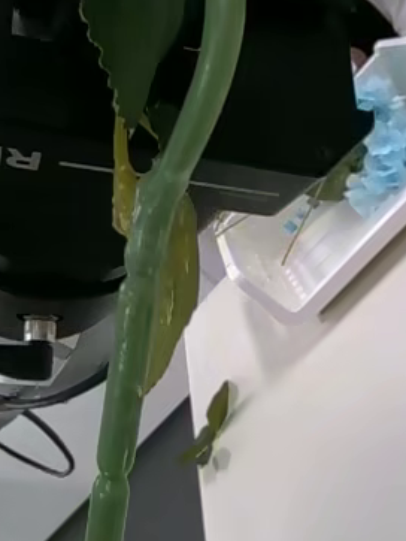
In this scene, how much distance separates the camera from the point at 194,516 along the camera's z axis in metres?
2.15

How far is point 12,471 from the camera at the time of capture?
9.536 feet

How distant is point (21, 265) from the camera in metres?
0.15

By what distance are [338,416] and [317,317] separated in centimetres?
18.4

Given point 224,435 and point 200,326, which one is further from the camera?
point 200,326

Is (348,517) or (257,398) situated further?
(257,398)

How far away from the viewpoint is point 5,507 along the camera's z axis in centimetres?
297.3

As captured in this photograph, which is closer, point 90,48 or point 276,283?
point 90,48

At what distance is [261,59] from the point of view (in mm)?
126

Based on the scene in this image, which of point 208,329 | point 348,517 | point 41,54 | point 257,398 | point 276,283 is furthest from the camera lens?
point 208,329

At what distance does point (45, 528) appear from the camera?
3048 millimetres

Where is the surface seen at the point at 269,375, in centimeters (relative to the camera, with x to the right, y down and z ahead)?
(8.2, 13.1, 73.5)

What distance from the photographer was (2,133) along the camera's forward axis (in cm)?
10.5

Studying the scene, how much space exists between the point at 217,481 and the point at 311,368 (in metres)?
0.17

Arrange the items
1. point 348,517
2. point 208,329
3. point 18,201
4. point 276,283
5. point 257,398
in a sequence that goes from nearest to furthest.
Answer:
point 18,201 → point 348,517 → point 257,398 → point 276,283 → point 208,329

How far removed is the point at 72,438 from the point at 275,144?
2967 mm

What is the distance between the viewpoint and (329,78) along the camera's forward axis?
0.13 metres

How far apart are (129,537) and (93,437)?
1.950ft

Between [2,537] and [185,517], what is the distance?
55.18 inches

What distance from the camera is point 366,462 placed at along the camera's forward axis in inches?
19.58

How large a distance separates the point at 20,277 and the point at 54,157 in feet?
0.20

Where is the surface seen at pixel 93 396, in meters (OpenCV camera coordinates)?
(-0.532, 0.612, 2.815)

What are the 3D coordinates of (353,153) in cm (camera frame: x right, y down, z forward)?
(20.4, -16.0, 81.2)
